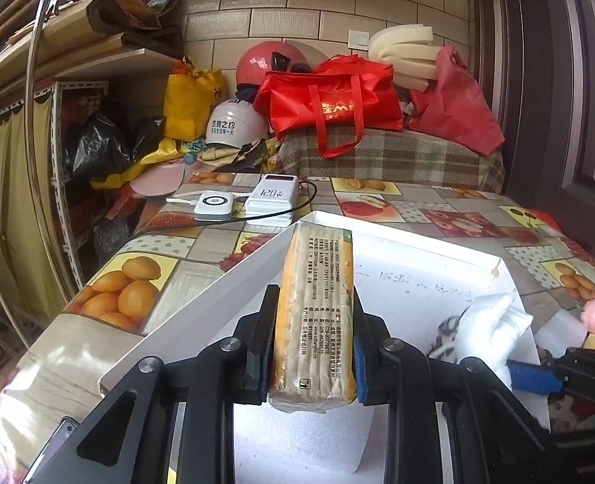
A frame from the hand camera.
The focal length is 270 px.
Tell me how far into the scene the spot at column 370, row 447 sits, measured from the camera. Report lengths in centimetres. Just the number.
12.5
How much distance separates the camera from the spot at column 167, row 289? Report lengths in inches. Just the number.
9.8
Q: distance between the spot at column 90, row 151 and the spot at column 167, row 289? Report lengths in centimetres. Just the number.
76.1
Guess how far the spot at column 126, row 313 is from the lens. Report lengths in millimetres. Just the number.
209
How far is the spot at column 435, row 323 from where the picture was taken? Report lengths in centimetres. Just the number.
22.5
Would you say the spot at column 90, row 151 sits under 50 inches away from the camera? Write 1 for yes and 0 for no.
1
